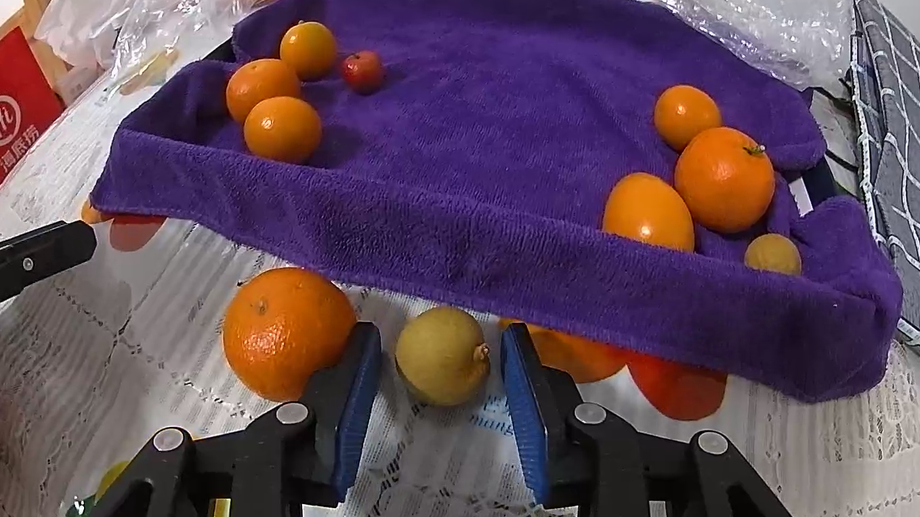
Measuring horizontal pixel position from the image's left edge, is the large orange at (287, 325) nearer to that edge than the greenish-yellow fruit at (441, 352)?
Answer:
Yes.
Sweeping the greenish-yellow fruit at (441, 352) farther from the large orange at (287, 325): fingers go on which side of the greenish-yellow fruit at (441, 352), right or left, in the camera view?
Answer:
Left.
